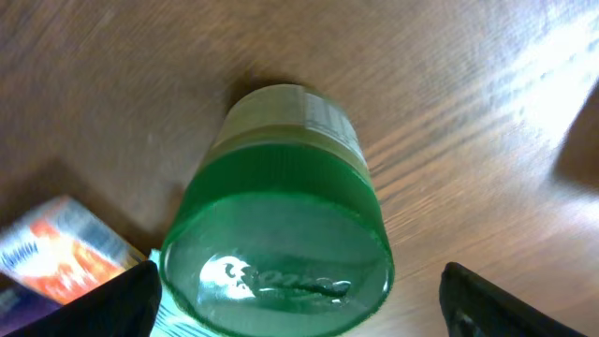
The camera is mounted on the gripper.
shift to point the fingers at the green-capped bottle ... left 0.5 cm, up 1.5 cm
